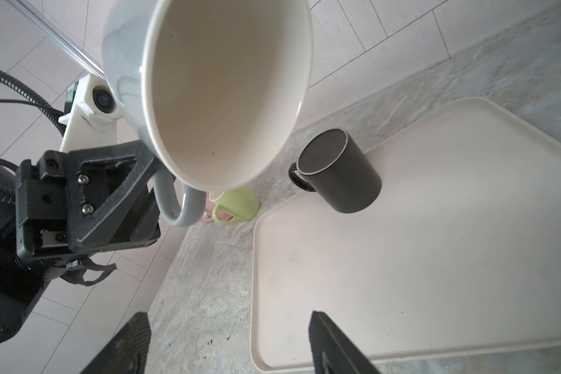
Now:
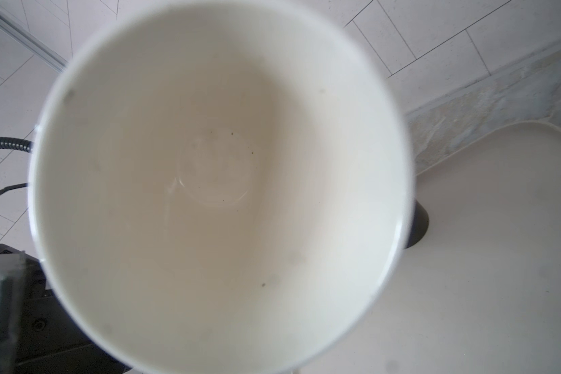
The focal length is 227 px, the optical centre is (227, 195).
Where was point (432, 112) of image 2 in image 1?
[397, 90]
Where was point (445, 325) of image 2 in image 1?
[382, 271]
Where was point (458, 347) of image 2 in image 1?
[390, 287]
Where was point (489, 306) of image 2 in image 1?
[418, 253]
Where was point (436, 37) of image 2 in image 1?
[406, 16]
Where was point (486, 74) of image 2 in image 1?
[446, 57]
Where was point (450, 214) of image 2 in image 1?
[398, 179]
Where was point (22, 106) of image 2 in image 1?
out of view
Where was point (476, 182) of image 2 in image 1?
[423, 151]
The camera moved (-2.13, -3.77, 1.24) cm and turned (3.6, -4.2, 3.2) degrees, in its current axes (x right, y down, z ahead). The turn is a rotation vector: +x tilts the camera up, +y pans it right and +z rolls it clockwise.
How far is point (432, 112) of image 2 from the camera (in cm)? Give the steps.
In image 1: (397, 90)
Lens distortion: small, but non-square pixels can throw off triangulation
Estimated depth ≈ 38.7 cm
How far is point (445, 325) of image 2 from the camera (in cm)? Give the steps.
In image 1: (382, 271)
Lens distortion: small, but non-square pixels can throw off triangulation
Estimated depth ≈ 23.8 cm
